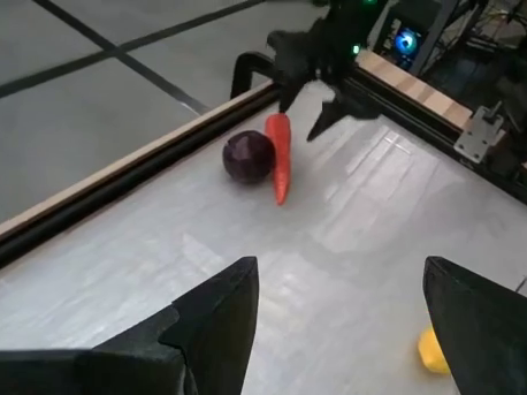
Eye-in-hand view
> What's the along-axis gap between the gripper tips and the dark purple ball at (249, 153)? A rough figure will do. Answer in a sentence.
Counting only the direction the gripper points, the dark purple ball at (249, 153) is ahead of the jaw tips by 36 cm.
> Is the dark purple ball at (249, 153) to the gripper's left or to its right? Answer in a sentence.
With respect to the fingers, the dark purple ball at (249, 153) is located on the left.
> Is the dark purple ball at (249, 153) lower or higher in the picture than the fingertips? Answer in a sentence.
In the picture, the dark purple ball at (249, 153) appears higher than the fingertips.
